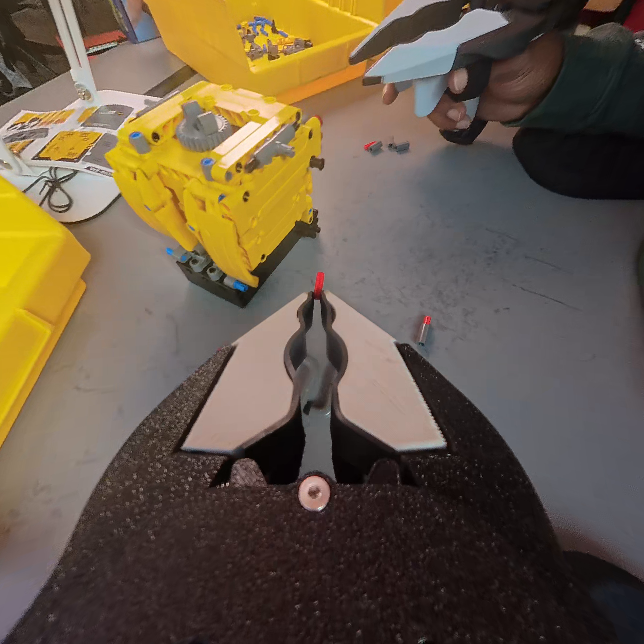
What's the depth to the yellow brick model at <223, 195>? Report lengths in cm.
13.2 centimetres
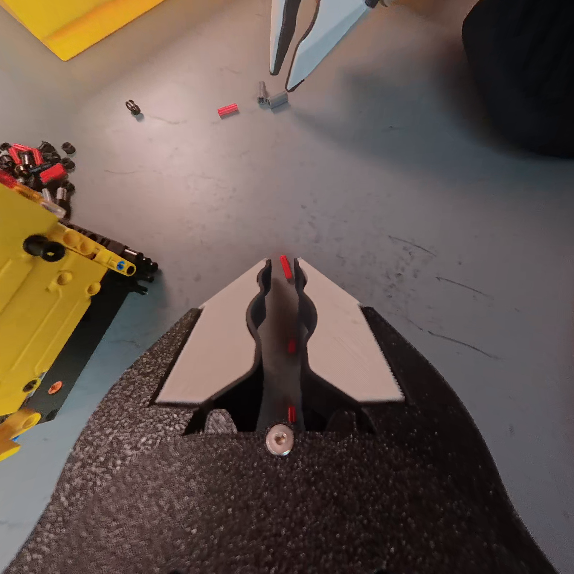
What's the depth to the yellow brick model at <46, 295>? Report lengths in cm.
10.0 centimetres
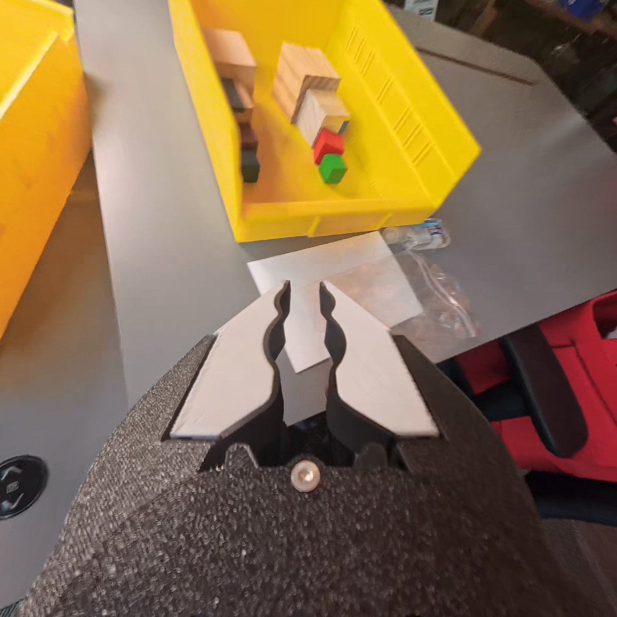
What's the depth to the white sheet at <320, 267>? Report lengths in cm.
24.5 centimetres
